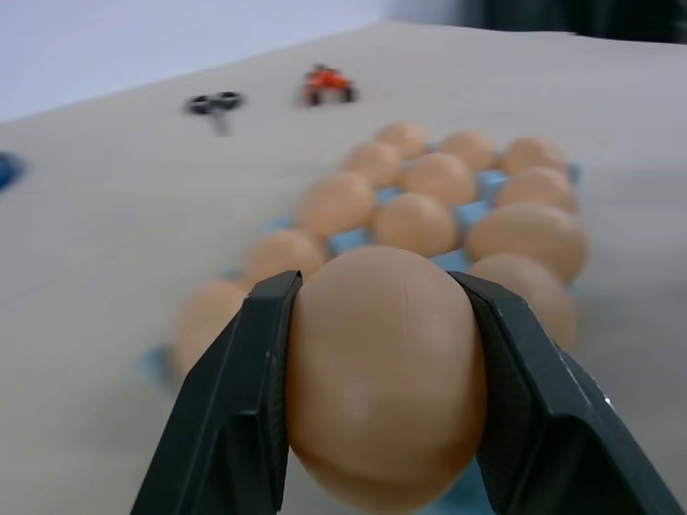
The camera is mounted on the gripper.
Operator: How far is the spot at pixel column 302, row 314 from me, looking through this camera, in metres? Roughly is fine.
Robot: 0.08 metres
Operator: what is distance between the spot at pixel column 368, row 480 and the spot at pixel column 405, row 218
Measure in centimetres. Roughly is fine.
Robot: 15 centimetres
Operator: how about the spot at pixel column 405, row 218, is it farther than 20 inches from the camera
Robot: No
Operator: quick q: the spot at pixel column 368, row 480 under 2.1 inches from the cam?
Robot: No
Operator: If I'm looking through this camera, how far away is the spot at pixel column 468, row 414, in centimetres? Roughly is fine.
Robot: 7 centimetres
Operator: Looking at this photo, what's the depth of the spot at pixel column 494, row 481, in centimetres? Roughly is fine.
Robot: 7 centimetres
